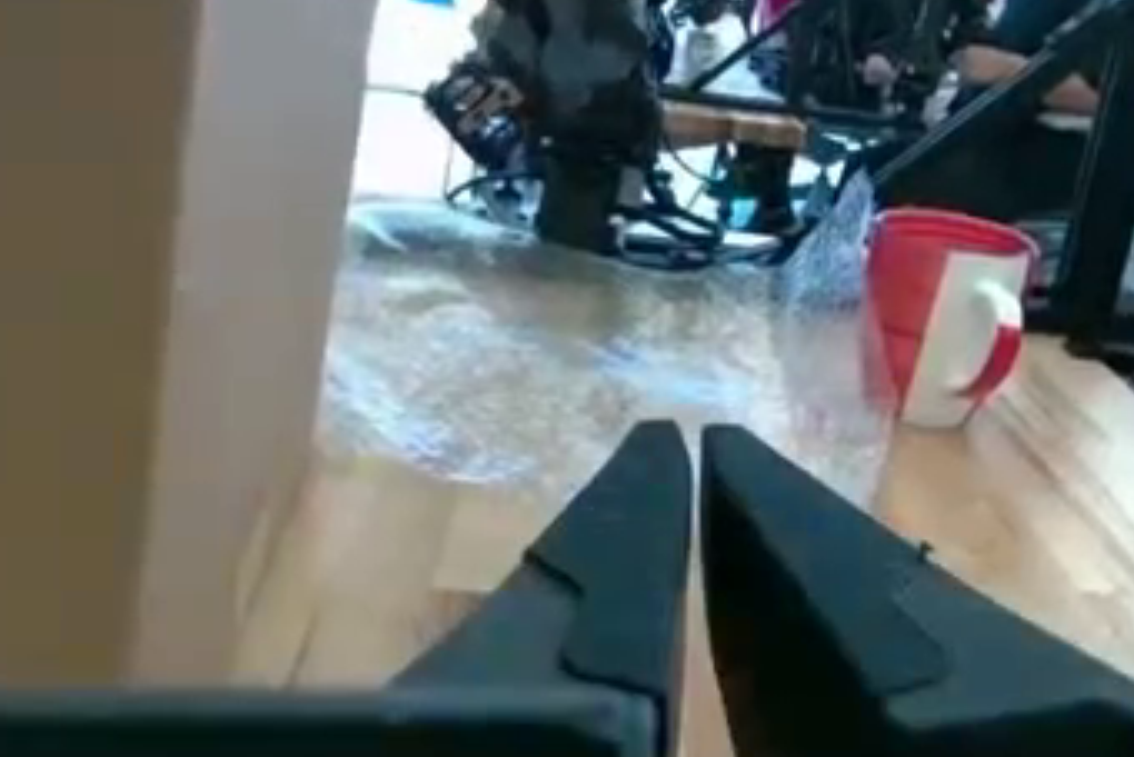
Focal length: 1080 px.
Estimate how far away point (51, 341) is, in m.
0.17
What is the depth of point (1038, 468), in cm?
51.3
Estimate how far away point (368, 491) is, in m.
0.44
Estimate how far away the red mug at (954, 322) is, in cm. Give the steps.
True size ≈ 7.6 cm
Opposite edges: (871, 306), (1022, 335)
Size in pixels = sqrt((1022 - 871)^2 + (335 - 306)^2) = 154 px
Depth = focal length * true size / size in pixels = 1080 * 7.6 / 154 = 53.3 cm
